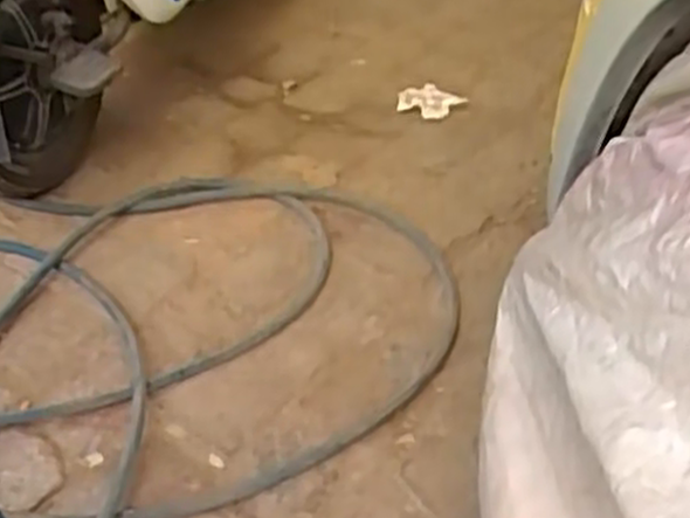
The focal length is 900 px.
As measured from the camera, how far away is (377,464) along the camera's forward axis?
1.003m

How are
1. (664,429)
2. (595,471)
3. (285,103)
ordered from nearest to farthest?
(664,429) < (595,471) < (285,103)

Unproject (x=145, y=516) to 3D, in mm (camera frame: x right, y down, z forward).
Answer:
(-210, 269, 918)

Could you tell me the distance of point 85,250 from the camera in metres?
1.244

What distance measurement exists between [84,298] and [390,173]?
0.532 metres

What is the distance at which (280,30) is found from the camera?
1.809m

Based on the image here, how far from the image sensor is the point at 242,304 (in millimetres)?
1207

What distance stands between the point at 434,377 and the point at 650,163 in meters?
0.576

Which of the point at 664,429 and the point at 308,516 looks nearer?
the point at 664,429

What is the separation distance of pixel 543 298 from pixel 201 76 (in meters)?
1.222

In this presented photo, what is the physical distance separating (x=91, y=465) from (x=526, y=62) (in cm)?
118.4

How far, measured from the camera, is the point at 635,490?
1.663 feet

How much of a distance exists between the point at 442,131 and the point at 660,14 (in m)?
0.973

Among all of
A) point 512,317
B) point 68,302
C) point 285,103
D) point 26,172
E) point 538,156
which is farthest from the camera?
point 285,103

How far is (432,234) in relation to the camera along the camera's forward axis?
1.352 metres

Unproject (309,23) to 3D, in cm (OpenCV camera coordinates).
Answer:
(-7.7, -47.0, 181.6)

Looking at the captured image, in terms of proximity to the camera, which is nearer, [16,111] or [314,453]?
[314,453]

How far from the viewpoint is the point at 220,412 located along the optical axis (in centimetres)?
106.3

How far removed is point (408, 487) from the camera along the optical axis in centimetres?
98.5

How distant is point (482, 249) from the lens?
51.67 inches

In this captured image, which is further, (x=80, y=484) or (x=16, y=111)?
(x=16, y=111)

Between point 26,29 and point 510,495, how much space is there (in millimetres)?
909

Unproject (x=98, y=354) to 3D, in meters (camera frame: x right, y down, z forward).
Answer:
(-0.307, 0.119, 1.088)
